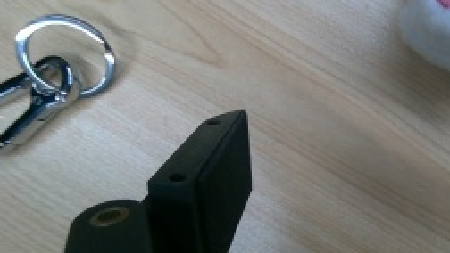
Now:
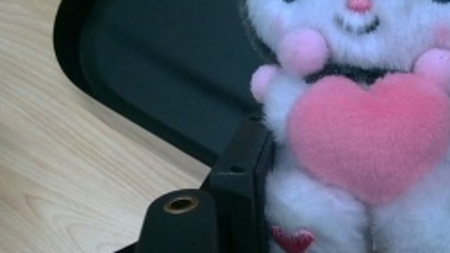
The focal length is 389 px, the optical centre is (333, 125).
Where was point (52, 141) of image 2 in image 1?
out of view
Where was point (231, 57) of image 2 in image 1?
out of view
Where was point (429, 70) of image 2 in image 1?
moved
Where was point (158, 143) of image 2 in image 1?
out of view
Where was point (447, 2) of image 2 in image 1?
moved
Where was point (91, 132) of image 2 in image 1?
out of view
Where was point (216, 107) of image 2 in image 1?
out of view
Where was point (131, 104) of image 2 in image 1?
out of view
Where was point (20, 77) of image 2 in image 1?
out of view
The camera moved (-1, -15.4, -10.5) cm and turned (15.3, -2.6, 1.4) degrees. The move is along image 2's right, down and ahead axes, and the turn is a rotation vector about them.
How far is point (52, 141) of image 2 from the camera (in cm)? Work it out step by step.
Same point in image 1: out of view, so can't triangulate
Depth ≈ 31.4 cm
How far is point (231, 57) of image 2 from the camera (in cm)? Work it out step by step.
Same point in image 1: out of view, so can't triangulate
Depth ≈ 32.2 cm
